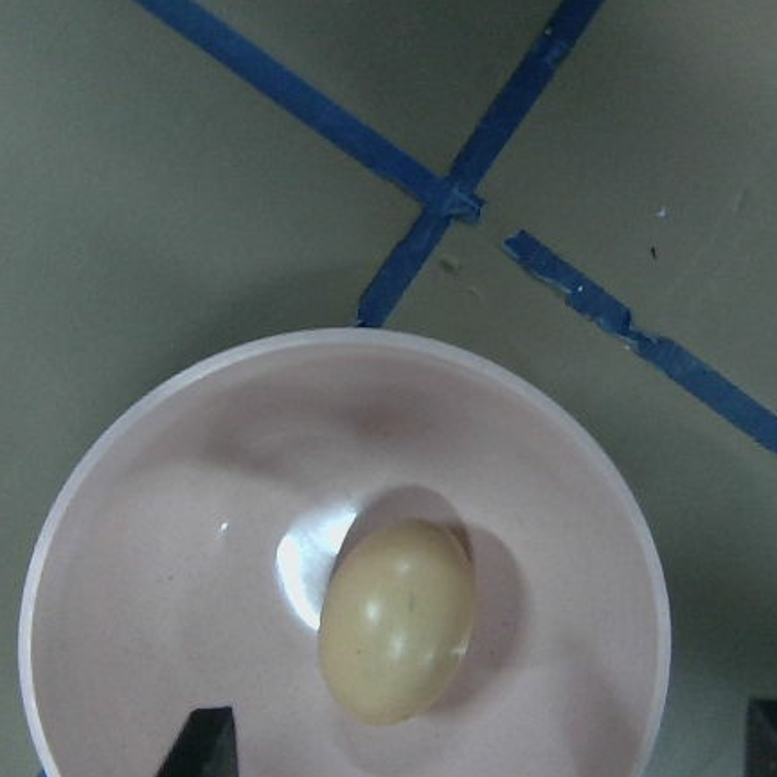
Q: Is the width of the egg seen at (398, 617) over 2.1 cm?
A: yep
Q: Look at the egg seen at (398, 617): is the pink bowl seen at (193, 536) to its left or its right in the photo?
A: left
